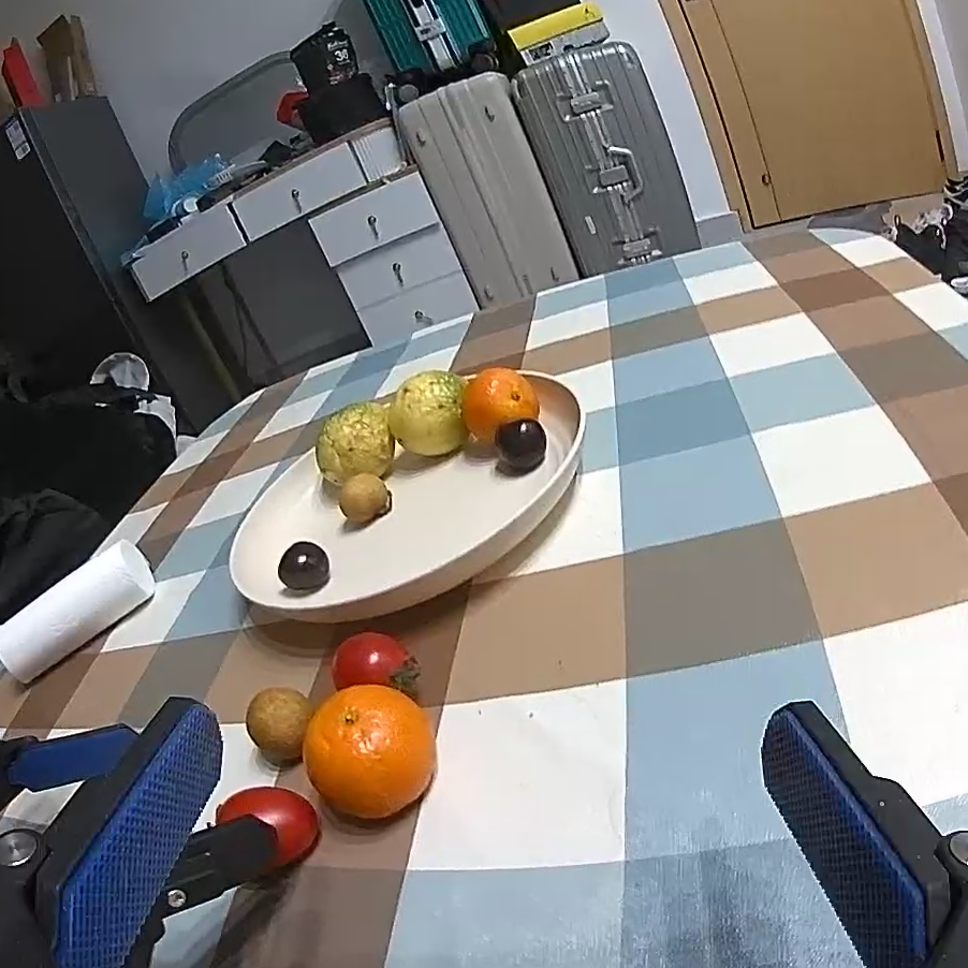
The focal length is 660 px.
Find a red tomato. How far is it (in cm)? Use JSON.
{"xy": [368, 658], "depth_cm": 22.1}
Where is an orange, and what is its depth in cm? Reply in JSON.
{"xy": [368, 746], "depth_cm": 18.1}
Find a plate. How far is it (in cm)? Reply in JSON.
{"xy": [458, 513], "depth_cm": 31.9}
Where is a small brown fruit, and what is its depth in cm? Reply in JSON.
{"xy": [279, 712], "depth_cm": 22.0}
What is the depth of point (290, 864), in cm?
19.1
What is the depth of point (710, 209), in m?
1.963
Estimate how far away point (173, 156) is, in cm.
189.5
